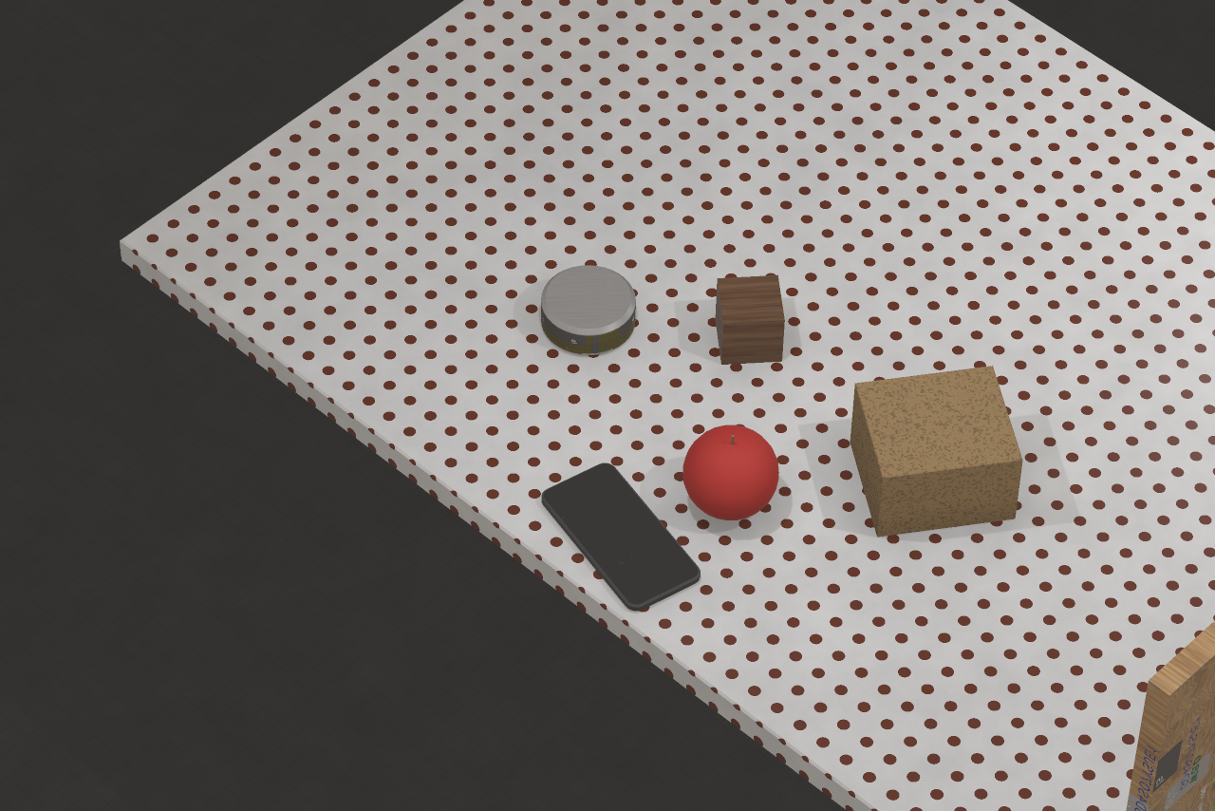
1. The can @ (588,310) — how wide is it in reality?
0.3 ft
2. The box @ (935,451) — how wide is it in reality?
0.5 ft
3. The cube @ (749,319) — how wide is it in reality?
0.2 ft
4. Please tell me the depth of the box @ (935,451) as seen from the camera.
12.4 ft
